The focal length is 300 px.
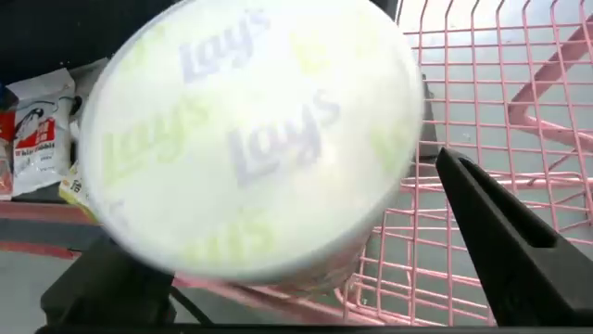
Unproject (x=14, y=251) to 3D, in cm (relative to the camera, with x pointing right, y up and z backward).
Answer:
(-103.1, -31.0, -111.3)

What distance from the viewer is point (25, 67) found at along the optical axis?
654 mm

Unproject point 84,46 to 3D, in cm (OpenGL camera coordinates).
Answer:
(-39.5, 22.6, -56.7)

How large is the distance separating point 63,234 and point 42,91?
0.634 metres

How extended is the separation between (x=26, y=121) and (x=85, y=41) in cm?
17.8

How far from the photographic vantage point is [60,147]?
512 millimetres

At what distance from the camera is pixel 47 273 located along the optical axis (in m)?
1.056

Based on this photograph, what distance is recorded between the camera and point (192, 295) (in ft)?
2.897

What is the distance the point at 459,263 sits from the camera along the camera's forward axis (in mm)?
761

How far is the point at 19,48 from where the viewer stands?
0.598 m

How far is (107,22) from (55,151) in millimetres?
234

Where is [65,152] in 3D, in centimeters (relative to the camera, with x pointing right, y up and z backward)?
(-39.1, 2.5, -51.4)

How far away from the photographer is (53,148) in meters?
0.510

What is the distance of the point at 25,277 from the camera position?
3.550 feet

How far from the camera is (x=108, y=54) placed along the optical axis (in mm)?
575
